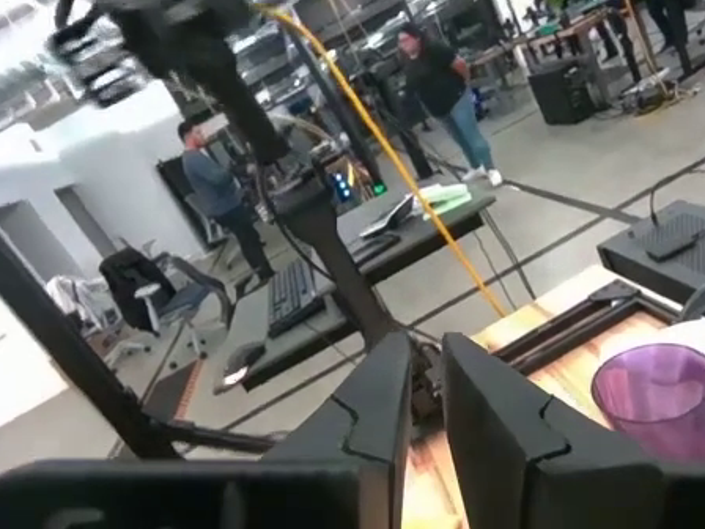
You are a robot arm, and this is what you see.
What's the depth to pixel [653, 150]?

3.50 meters

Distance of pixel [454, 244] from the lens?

1.14 meters

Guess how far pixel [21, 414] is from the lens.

5.02 meters

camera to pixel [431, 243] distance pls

1.15 meters

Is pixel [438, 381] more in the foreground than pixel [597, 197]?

Yes

